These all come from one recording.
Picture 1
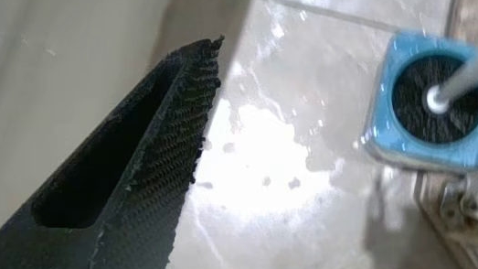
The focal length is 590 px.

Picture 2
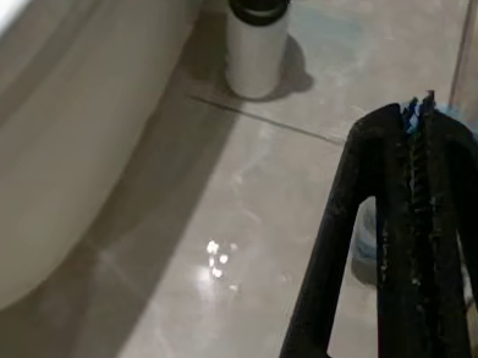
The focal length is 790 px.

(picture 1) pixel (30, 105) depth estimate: 49.4 cm.
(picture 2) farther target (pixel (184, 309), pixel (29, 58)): Pixel (184, 309).
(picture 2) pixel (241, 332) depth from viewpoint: 75.1 cm.
